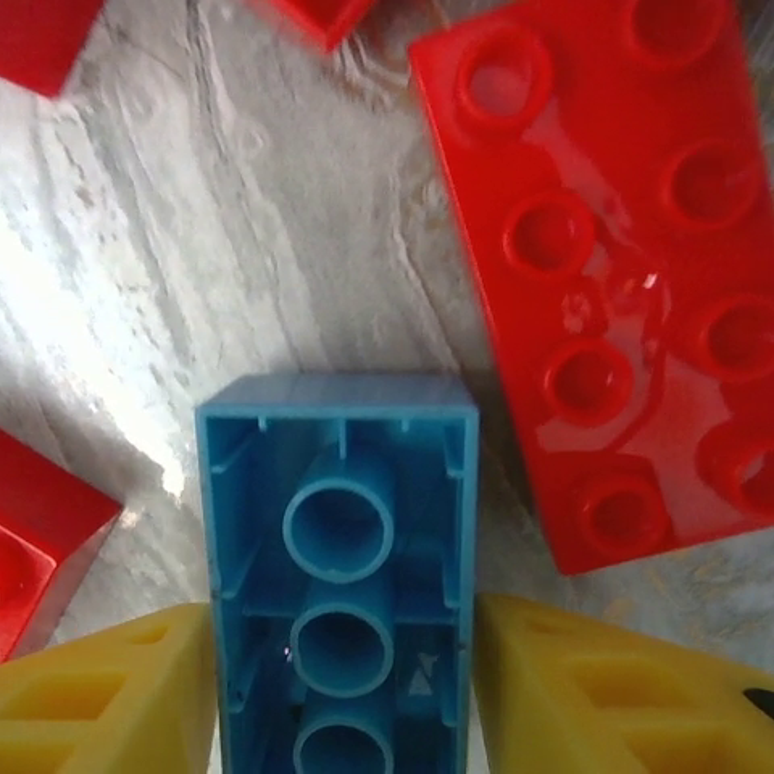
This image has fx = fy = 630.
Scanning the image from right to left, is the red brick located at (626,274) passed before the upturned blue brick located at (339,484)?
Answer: Yes
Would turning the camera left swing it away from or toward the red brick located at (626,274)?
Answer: Away from
